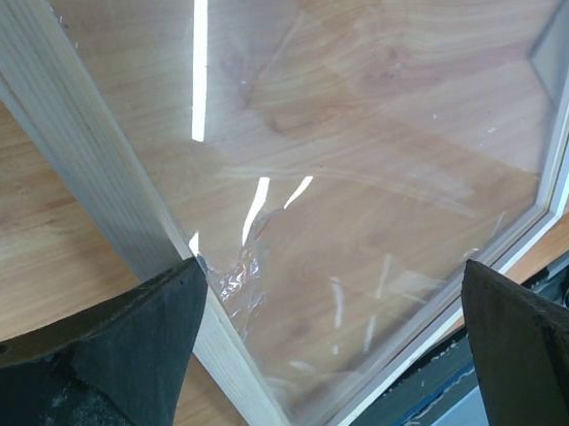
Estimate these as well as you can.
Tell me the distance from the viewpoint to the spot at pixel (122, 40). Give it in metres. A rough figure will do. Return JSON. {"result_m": 0.16}
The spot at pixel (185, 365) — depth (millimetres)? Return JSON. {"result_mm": 132}
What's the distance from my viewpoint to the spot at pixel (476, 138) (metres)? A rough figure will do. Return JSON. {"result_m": 0.31}
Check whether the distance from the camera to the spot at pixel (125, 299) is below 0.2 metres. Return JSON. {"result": true}
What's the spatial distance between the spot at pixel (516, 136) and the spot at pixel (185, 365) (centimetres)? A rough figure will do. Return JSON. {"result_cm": 31}
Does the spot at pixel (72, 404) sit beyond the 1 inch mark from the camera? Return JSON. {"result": true}
